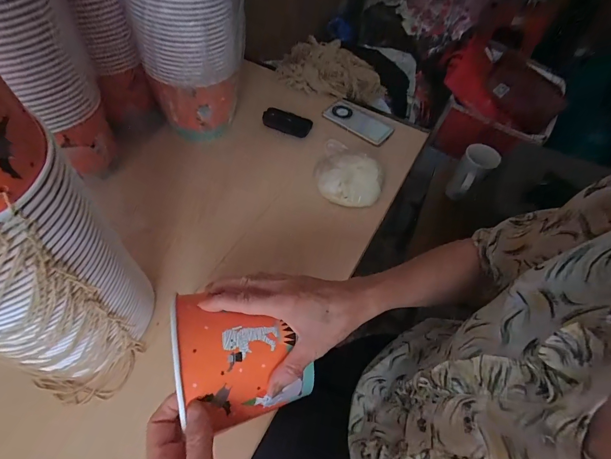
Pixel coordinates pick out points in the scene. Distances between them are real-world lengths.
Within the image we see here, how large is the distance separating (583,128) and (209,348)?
179.0 cm

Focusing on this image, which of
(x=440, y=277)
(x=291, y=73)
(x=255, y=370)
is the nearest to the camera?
(x=255, y=370)

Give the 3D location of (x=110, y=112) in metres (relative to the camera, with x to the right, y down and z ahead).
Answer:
(-0.347, -0.208, 0.567)

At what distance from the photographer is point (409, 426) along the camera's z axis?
1.127 ft

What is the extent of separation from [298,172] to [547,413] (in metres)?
0.603

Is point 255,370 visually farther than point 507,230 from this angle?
No

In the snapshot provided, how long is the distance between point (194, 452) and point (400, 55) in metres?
1.443

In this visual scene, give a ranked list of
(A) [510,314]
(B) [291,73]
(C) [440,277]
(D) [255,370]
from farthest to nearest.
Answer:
(B) [291,73]
(C) [440,277]
(D) [255,370]
(A) [510,314]

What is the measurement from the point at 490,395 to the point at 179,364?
0.267 meters

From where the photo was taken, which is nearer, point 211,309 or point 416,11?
point 211,309

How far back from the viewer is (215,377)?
0.988 ft

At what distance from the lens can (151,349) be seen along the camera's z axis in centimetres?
43.9

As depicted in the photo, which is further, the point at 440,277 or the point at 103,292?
the point at 440,277

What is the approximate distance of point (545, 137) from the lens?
1.265 metres

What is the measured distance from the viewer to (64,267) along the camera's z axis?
27.2 centimetres

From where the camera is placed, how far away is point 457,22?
62.98 inches

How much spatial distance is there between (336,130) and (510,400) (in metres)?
0.614

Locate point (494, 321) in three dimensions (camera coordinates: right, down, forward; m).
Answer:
(0.174, 0.085, 0.293)

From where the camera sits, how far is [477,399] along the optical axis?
0.259m

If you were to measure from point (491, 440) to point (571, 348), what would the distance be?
0.286 ft

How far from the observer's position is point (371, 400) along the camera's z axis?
0.439m

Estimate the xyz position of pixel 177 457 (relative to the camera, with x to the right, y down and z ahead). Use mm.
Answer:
(-108, 191, 268)

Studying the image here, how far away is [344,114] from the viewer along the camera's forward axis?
76.6cm
